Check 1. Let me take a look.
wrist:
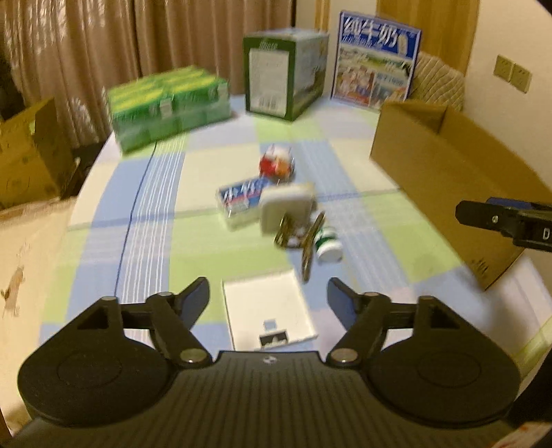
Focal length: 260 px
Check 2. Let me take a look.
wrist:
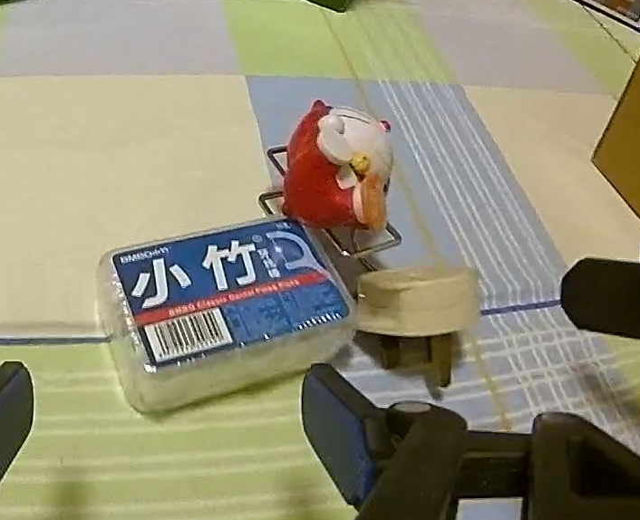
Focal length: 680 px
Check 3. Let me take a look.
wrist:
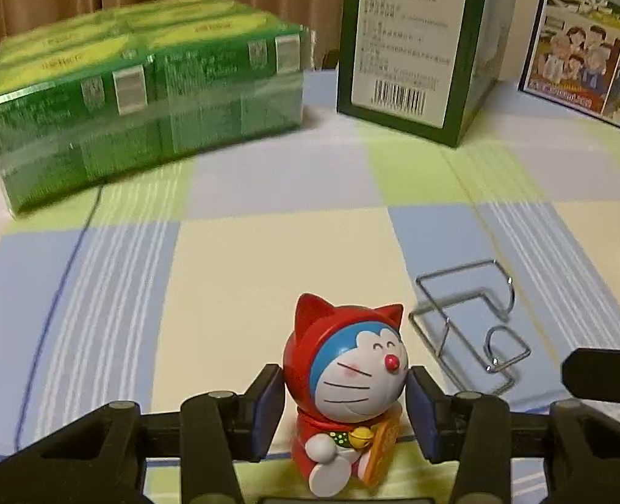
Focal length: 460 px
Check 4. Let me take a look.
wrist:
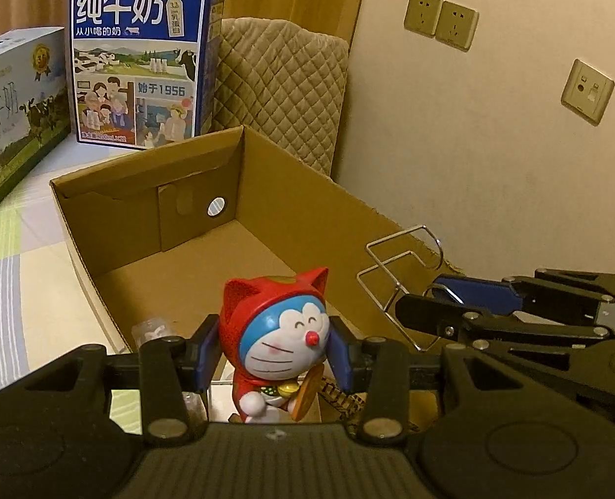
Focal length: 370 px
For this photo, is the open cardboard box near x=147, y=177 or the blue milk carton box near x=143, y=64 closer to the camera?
open cardboard box

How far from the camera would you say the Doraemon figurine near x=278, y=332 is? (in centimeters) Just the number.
12.6

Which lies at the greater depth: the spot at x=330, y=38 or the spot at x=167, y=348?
spot at x=330, y=38

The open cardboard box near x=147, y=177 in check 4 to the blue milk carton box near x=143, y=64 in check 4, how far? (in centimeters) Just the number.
25.0

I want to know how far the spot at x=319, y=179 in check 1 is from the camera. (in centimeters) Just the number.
43.3

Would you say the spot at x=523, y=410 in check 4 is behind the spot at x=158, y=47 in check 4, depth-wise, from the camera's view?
no

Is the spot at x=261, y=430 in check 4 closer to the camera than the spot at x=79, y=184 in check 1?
yes

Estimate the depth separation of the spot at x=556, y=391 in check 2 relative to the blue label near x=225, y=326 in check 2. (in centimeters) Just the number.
5.5

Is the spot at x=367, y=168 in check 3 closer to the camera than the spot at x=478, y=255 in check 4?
yes

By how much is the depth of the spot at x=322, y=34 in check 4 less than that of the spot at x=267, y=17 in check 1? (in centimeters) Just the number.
46.5

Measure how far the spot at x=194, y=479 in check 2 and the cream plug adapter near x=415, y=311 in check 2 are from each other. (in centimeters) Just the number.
9.7

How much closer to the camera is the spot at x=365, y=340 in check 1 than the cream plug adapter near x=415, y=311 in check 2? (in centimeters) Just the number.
17.7

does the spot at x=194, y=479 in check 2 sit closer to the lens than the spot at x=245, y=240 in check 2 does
yes

